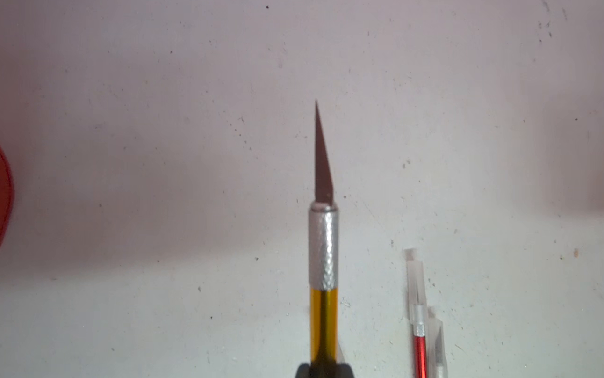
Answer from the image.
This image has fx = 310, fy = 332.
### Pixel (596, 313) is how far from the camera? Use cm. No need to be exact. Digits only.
26

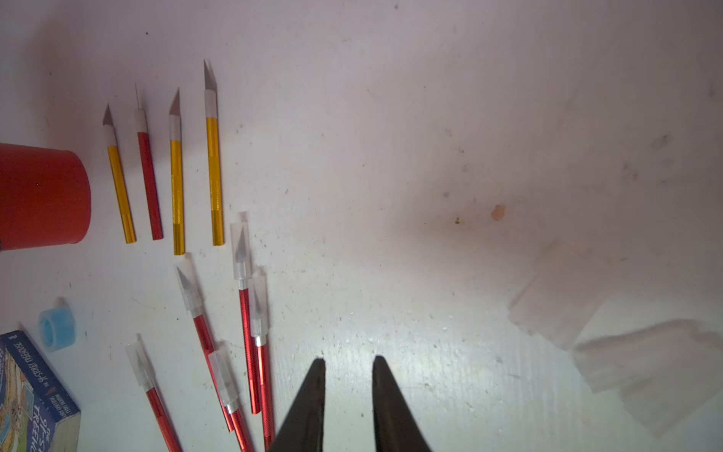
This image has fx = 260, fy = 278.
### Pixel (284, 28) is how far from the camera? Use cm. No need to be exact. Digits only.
17

